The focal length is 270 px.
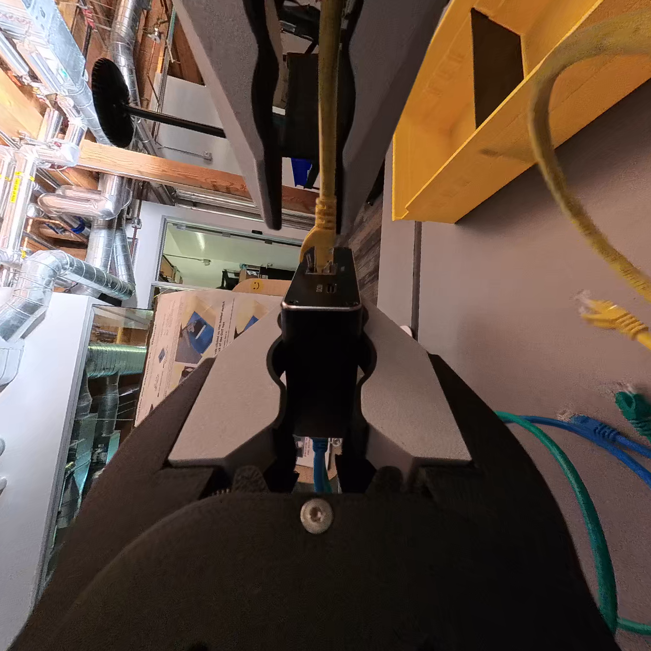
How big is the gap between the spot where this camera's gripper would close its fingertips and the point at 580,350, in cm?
25.4

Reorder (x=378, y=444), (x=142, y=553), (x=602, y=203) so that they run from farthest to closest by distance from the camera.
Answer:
(x=602, y=203) → (x=378, y=444) → (x=142, y=553)

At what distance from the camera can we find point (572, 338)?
25.6 centimetres

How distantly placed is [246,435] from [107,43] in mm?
5137

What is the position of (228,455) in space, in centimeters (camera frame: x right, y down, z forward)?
(-2.3, 3.0, 6.4)

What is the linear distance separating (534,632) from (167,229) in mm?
4935

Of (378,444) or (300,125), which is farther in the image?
(300,125)

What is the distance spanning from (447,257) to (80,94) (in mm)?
3554

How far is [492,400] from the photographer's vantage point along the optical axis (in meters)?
0.331

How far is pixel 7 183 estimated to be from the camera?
2.189 metres

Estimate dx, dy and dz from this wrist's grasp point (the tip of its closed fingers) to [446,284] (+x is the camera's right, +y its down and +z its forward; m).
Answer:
(0.194, -0.051, 0.285)

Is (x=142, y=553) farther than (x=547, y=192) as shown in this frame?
No

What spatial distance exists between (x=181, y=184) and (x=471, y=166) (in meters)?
3.197

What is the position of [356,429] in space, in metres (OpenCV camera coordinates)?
(0.009, 0.029, 0.075)

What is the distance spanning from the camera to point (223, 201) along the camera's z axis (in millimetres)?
4539

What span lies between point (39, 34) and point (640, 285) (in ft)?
11.007

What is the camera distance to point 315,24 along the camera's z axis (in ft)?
7.705

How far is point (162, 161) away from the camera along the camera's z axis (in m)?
2.645

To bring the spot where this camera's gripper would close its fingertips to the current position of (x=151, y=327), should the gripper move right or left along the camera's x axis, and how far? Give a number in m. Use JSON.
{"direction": "left", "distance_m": 0.386}

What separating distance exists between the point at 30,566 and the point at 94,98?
10.647 feet

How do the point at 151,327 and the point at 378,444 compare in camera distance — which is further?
the point at 151,327

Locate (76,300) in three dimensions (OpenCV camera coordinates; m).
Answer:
(-2.129, -0.216, 2.335)

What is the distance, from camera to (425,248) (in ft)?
1.658

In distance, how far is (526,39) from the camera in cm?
33.8

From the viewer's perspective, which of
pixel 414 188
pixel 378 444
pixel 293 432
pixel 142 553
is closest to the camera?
pixel 142 553

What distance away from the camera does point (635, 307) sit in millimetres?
215

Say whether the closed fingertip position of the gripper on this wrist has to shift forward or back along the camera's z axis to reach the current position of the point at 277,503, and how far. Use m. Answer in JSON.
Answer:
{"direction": "back", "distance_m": 0.101}
